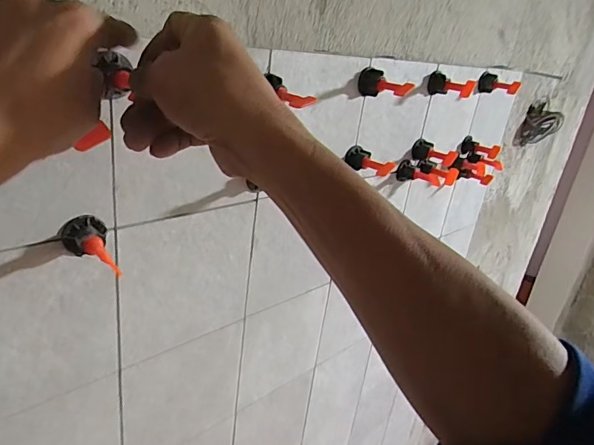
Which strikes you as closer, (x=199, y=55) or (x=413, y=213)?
(x=199, y=55)

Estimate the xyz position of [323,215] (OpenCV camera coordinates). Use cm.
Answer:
(1.4, -0.4, 22.5)

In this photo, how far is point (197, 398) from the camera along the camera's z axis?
1.705 ft

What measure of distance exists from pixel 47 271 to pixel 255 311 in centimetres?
25.0

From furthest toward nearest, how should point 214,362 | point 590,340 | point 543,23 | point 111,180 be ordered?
point 590,340, point 543,23, point 214,362, point 111,180

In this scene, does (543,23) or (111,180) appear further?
(543,23)

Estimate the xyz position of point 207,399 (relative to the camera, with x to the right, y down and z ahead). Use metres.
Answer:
(-0.107, 0.213, 0.536)

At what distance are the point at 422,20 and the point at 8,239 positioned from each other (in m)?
0.538

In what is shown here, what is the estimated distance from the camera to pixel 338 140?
0.524m

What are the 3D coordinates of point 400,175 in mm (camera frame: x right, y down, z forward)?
(150, -68, 645)

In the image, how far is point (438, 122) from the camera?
688 millimetres

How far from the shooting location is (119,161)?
1.145 ft

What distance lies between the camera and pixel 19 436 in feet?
1.239

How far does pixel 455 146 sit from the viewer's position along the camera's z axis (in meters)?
0.734

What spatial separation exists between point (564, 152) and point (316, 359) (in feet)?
3.182

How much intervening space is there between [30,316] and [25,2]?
9.24 inches

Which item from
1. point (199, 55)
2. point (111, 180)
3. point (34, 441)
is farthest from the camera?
point (34, 441)

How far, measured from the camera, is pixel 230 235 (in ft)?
1.519

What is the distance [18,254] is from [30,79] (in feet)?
0.538

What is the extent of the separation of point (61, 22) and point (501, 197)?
101.5 cm

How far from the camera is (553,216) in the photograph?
84.69 inches

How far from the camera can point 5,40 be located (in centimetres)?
21.0

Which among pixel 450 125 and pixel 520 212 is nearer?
pixel 450 125
